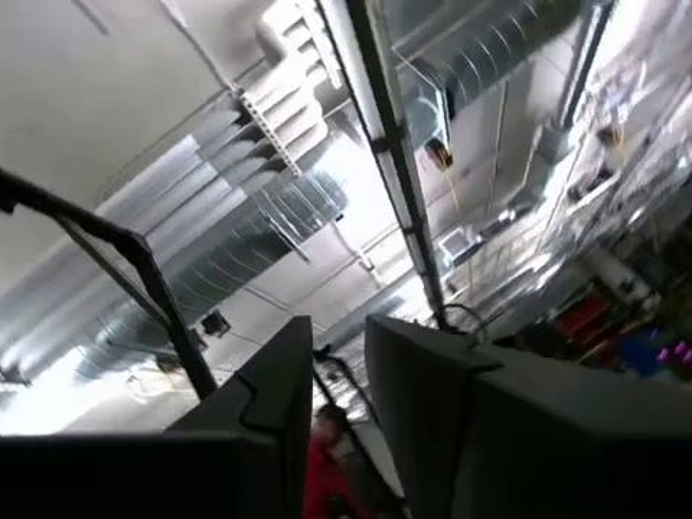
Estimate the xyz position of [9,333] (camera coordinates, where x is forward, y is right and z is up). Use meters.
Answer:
(2.416, -1.865, -0.412)

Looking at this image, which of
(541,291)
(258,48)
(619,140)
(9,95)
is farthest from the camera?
(541,291)

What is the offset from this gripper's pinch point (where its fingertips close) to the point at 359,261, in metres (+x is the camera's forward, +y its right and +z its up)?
(3.891, 0.105, 0.001)

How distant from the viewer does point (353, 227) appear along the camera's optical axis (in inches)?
139.02

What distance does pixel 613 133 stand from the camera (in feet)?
16.312

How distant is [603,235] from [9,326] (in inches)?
246.19

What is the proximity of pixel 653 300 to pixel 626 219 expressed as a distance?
104.3 centimetres

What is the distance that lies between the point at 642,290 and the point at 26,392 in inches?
238.61

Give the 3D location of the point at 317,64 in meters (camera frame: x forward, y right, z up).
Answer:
(2.208, -0.137, 0.925)

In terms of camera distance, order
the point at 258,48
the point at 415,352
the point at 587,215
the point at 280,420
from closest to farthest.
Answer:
the point at 280,420, the point at 415,352, the point at 258,48, the point at 587,215

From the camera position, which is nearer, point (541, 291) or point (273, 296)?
point (273, 296)

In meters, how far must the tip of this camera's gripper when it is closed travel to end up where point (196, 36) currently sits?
1.942

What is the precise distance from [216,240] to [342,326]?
7.808ft

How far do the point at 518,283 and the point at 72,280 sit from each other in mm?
5618

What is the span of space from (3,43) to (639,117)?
17.090ft

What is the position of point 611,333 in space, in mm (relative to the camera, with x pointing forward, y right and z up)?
(5635, 3019, -848)

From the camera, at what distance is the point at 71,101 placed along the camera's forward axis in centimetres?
165.9

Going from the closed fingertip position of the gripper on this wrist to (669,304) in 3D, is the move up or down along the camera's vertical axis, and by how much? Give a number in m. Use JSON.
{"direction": "down", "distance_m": 0.475}

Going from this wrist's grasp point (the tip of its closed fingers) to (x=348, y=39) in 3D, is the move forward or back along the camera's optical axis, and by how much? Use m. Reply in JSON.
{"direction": "forward", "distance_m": 1.559}

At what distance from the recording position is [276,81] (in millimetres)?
2108

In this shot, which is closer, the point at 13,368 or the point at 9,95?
the point at 9,95

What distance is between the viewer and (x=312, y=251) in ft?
11.732

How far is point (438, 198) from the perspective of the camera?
450.6 cm

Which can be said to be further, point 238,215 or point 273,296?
point 273,296

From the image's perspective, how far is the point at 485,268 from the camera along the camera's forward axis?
5990 mm

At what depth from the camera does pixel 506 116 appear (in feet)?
13.347

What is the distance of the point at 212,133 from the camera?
214.2 cm
